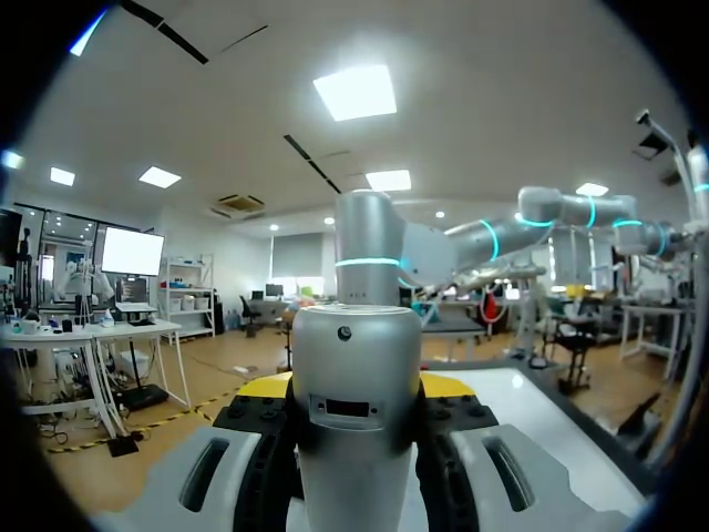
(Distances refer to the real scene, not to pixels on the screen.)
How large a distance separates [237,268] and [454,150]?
5.01 meters

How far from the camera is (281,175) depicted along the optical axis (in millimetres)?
2996

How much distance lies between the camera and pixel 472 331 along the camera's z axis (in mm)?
1490

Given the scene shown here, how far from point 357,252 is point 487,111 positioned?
2335 mm

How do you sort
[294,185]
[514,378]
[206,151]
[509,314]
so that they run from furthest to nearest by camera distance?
[509,314] → [294,185] → [206,151] → [514,378]

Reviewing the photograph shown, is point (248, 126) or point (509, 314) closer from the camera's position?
point (248, 126)

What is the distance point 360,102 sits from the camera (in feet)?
5.25

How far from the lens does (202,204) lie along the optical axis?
357.8cm

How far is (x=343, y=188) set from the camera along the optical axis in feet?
11.86

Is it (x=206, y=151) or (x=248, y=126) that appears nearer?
(x=248, y=126)

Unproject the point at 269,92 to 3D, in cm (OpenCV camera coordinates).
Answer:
(-76.5, -153.9, 144.2)

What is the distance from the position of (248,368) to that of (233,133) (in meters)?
2.79

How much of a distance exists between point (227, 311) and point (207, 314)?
66.5cm

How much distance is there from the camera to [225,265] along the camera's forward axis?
4726 millimetres

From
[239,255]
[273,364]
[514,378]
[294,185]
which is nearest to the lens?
[514,378]

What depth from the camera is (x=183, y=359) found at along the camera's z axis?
241.6 cm

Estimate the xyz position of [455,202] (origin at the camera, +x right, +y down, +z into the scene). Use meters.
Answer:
(1.722, -1.286, 3.840)

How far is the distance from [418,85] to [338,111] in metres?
0.73

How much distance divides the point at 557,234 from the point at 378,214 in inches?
201.72

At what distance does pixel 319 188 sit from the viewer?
140.62 inches

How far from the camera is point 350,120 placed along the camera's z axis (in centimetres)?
194.9

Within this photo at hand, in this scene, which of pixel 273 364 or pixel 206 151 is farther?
pixel 273 364

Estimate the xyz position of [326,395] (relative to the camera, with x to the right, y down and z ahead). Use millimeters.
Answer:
(-12, 42, 73)
